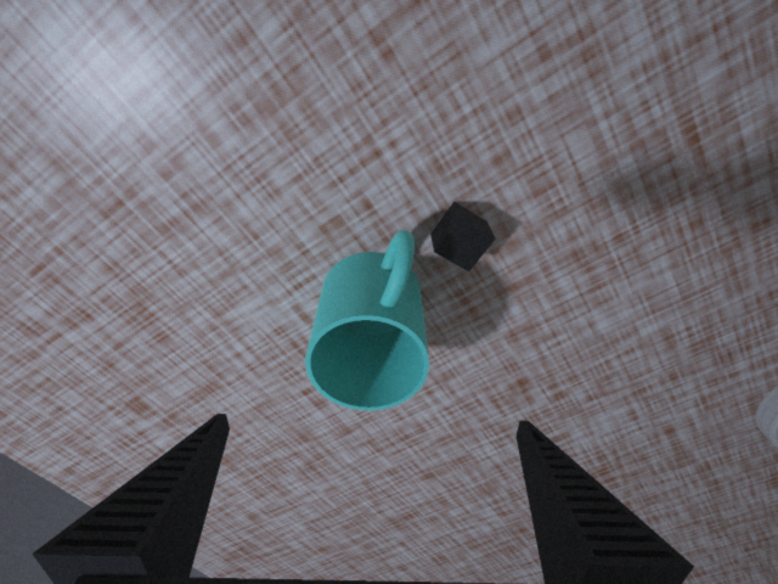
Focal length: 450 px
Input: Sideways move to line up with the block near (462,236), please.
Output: right 4.9 cm
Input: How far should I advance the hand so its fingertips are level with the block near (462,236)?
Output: 16.9 cm
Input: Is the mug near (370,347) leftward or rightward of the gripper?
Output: left
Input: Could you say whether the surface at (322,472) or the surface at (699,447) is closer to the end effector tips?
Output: the surface at (322,472)
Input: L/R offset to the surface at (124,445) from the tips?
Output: left 24.5 cm
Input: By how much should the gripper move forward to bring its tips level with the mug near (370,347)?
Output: 17.8 cm
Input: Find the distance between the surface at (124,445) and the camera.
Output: 42.0 cm
